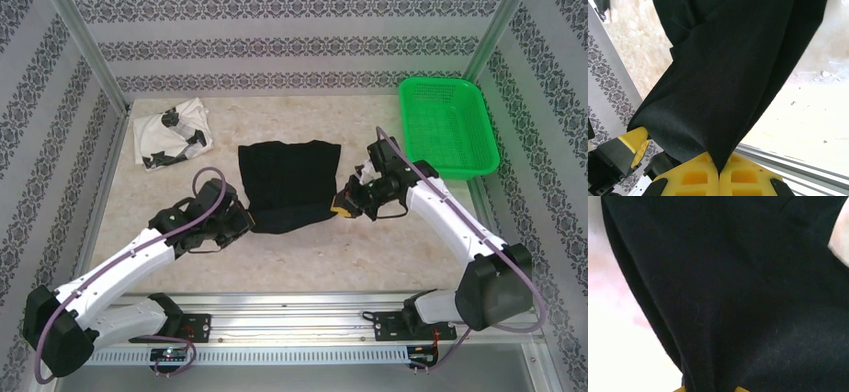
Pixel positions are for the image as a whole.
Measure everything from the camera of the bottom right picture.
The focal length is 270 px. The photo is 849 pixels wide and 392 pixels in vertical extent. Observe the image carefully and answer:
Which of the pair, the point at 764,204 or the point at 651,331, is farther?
the point at 764,204

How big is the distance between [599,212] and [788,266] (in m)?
0.193

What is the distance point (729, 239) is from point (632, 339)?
126 millimetres

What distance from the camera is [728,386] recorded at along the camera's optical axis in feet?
0.278

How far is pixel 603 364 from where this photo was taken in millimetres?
208

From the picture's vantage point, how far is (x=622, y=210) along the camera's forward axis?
181 mm

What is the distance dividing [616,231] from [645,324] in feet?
0.256

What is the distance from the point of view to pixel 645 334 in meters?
0.225

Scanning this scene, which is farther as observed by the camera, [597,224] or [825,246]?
[825,246]

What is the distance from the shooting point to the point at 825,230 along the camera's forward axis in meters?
0.338

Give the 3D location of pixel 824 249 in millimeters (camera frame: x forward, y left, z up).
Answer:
(337, -129, 55)

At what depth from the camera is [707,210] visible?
0.238 meters

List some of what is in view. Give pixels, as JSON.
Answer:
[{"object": "black t-shirt", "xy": [756, 291]}]

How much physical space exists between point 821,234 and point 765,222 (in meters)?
0.095

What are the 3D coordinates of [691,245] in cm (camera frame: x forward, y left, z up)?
(23.0, 2.3, 4.1)

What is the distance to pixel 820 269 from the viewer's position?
317mm

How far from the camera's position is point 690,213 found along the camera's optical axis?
22.8 centimetres

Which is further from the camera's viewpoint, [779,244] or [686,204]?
[779,244]
